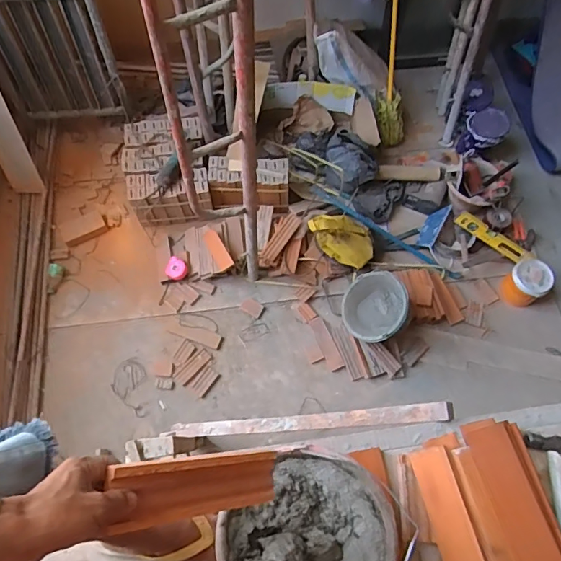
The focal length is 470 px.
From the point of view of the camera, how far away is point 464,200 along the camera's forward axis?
2.07 m

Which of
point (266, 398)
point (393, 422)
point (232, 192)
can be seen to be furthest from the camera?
point (232, 192)

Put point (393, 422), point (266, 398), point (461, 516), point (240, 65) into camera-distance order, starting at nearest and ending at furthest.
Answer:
point (461, 516)
point (393, 422)
point (240, 65)
point (266, 398)

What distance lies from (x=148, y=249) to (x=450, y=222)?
135.7 cm

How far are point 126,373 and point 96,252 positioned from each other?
59.0 cm

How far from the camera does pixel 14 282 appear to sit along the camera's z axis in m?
2.03

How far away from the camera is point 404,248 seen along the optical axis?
81.91 inches

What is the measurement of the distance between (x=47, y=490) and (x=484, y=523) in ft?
2.07

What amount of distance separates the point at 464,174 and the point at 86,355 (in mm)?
1784

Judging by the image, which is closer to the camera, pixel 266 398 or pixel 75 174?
pixel 266 398

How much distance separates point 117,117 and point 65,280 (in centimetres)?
89.1

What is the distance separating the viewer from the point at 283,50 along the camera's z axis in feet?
8.13

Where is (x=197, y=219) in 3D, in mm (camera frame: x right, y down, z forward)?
(-372, -274, 2108)

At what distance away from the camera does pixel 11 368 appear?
6.261 feet

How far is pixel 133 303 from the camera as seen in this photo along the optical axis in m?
2.03

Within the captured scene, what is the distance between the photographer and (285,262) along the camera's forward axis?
6.602ft

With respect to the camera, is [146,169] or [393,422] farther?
[146,169]

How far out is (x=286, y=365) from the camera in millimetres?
1909

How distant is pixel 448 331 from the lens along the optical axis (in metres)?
2.00

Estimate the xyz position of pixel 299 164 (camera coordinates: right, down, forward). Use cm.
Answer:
(9.1, -55.3, 222.3)

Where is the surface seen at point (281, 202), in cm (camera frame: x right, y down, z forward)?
(0.5, -35.4, 211.8)

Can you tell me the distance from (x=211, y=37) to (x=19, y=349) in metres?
1.81

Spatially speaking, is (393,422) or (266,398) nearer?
(393,422)
